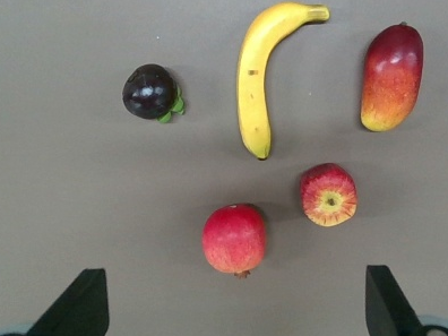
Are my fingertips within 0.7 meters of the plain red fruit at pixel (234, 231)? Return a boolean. True
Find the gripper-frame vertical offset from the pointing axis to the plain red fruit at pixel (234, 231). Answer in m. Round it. It's 0.10 meters down in the gripper's frame.
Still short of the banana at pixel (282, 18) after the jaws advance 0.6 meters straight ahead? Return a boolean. False
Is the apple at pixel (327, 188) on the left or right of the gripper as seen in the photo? Right.
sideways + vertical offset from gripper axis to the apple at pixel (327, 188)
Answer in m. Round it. Move the gripper 0.08 meters right and 0.05 meters down.
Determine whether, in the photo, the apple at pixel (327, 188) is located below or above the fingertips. In the photo, the apple at pixel (327, 188) is above the fingertips.
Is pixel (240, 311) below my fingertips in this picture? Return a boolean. True.
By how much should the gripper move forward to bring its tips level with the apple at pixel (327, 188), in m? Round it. 0.32 meters.
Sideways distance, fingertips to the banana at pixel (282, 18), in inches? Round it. Right: 1 inch.
